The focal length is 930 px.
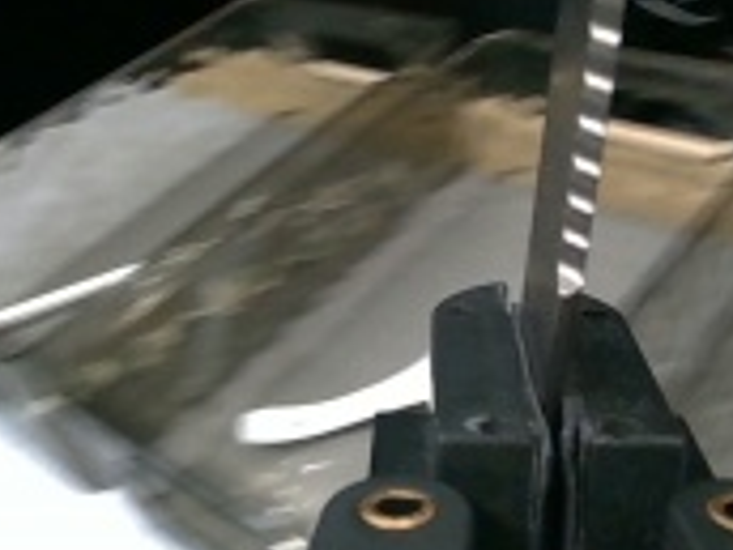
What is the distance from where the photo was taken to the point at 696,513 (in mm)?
67

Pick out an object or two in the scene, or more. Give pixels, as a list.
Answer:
- knife (590, 14)

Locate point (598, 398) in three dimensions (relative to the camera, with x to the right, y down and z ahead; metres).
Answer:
(0.020, 0.011, 0.078)

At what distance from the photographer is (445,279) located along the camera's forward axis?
1.389 feet

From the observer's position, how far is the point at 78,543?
1.161 ft

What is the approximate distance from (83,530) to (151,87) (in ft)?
0.839

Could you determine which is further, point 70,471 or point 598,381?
point 70,471

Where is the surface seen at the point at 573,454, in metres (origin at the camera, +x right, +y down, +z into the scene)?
(0.017, 0.015, 0.075)

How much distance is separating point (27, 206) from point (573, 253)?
440 millimetres

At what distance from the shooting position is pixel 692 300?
300mm

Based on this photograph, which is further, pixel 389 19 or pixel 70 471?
pixel 389 19

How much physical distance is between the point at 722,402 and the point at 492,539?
25.3 centimetres

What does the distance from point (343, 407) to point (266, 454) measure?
1.37 inches

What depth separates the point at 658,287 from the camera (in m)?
0.296

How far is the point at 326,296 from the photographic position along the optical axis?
16.63 inches

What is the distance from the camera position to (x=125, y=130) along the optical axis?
51.1cm

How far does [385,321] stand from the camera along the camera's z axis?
409 millimetres

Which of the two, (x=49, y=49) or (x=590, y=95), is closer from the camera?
(x=590, y=95)
